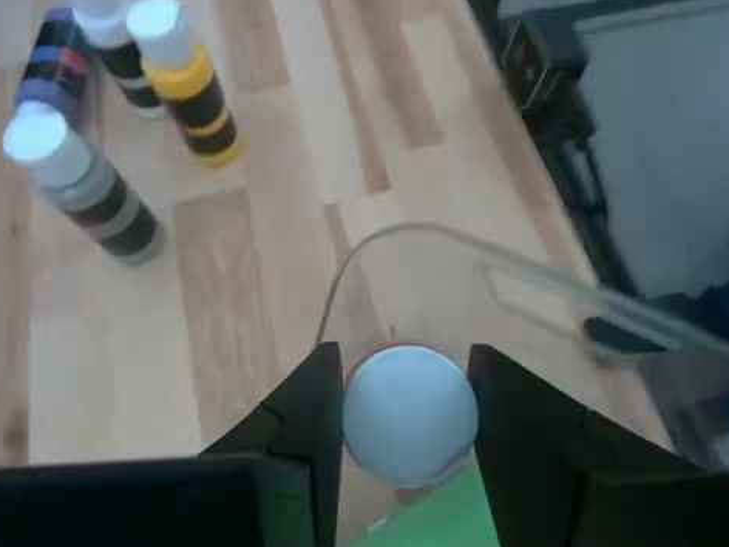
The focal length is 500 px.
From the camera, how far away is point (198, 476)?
0.114ft

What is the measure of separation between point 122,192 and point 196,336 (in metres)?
0.085

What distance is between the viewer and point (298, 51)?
35.9cm

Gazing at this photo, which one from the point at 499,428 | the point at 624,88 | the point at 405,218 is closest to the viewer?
the point at 499,428

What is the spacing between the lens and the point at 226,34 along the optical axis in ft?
1.205

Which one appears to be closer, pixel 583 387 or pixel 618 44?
pixel 583 387

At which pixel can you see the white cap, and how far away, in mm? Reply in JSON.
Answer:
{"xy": [362, 424], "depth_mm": 96}

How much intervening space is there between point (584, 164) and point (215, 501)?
31.1cm

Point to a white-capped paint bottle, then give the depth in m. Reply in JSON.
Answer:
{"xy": [408, 416], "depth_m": 0.097}

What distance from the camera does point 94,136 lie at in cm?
33.5

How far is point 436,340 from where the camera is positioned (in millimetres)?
274

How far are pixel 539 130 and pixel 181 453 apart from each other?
283mm

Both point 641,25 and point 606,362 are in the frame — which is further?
point 641,25

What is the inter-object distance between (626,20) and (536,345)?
156.2cm

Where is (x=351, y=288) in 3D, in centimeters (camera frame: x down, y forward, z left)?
(0.8, 28.8, 0.7)

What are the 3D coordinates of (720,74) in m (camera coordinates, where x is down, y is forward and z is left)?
(-0.551, 1.356, -0.988)

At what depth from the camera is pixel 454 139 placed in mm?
325

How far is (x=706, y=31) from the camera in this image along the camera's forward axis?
142.1 centimetres

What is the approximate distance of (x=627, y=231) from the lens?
118.2 centimetres
